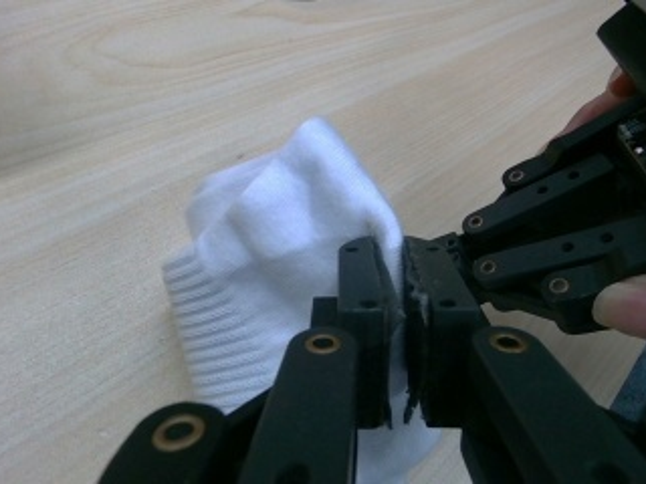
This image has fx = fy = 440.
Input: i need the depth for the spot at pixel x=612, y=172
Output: Close to 12.6 cm.
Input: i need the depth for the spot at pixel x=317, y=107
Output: Close to 21.3 cm.
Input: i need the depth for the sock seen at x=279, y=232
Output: Close to 10.4 cm.
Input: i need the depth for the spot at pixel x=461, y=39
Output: Close to 27.7 cm.
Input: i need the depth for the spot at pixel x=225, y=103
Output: Close to 19.6 cm.
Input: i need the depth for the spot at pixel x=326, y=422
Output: Close to 5.4 cm.
